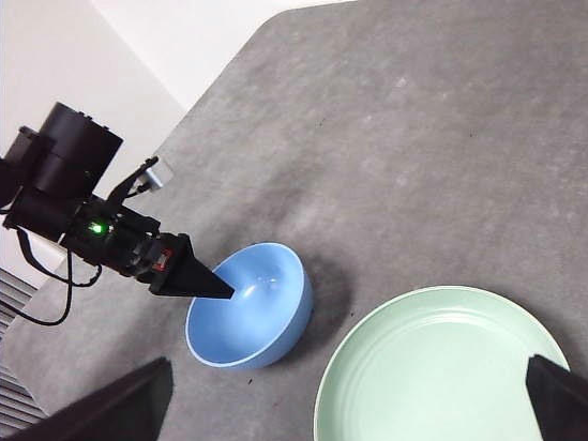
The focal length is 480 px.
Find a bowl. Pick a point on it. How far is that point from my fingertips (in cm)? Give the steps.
Where the fingertips would meet: pixel (352, 371), depth ≈ 12.3 cm
Bowl: pixel (255, 309), depth ≈ 52.0 cm
Ahead = object depth - fingertip depth = 52.0 - 12.3 = 39.7 cm
Right of the fingertips ≈ -10.2 cm
Down from the fingertips ≈ 2.9 cm
Total distance = √(ahead² + right² + down²) = √(39.7² + (-10.2)² + 2.9²) = 41.1 cm
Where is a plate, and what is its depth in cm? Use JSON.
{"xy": [438, 408], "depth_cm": 37.9}
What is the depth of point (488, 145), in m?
0.527
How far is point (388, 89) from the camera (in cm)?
67.2
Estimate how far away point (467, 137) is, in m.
0.548
